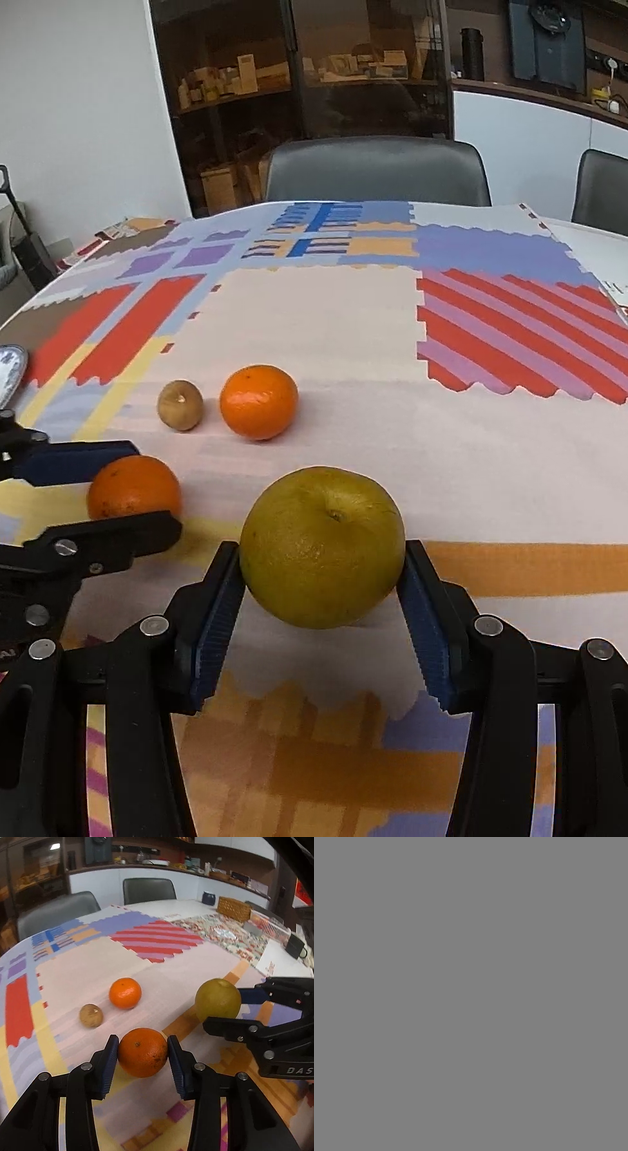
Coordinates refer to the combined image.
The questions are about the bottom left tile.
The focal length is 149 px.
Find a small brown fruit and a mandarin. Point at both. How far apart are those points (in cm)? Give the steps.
Small brown fruit: pixel (91, 1015), depth: about 15.7 cm
Mandarin: pixel (125, 994), depth: about 16.7 cm
Difference in the image plane: about 4.4 cm
Depth difference = 16.7 - 15.7 = 1.0 cm
Total distance = sqrt(difference in the image plane^2 + depth difference^2) = sqrt(4.4^2 + 1.0^2) = 4.5 cm
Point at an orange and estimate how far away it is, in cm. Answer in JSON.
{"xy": [143, 1052], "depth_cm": 10.5}
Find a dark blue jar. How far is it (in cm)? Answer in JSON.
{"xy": [209, 897], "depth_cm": 67.1}
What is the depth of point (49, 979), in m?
0.23
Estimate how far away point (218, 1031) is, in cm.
11.5
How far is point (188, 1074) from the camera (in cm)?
7.4
